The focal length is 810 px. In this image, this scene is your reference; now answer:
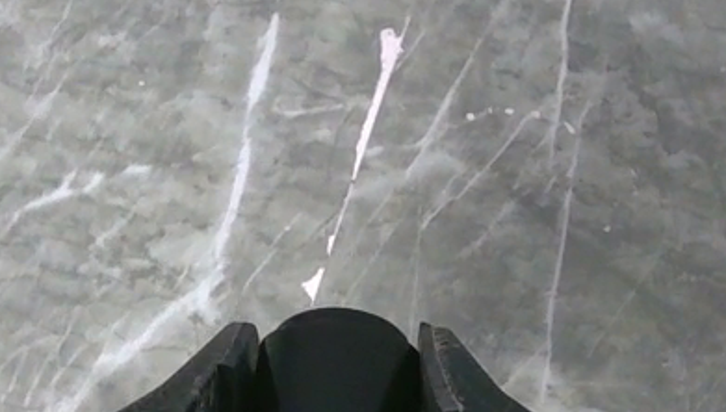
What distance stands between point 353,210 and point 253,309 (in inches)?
1.80

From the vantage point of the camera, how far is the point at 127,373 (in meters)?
0.26

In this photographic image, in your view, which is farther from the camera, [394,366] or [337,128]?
[337,128]

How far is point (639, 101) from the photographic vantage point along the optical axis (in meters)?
0.27

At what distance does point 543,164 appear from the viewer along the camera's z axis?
26.9 centimetres

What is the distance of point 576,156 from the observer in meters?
0.27

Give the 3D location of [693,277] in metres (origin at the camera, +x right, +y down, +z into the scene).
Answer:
(0.110, 0.024, 0.266)

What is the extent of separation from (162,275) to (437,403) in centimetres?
17.0

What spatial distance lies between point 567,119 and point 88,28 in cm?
16.2

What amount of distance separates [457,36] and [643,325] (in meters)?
0.12

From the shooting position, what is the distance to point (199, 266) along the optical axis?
0.858ft

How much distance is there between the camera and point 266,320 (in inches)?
10.24

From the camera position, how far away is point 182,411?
99 millimetres

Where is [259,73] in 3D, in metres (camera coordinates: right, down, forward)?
(-0.034, -0.044, 0.270)

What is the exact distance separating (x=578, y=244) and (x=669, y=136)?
0.05 metres

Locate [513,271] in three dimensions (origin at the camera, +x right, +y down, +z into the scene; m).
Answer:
(0.050, 0.022, 0.265)

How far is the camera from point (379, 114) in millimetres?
270

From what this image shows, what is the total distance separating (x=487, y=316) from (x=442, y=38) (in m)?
0.09

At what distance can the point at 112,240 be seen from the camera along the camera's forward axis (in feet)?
0.86

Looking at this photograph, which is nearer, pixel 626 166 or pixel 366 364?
pixel 366 364
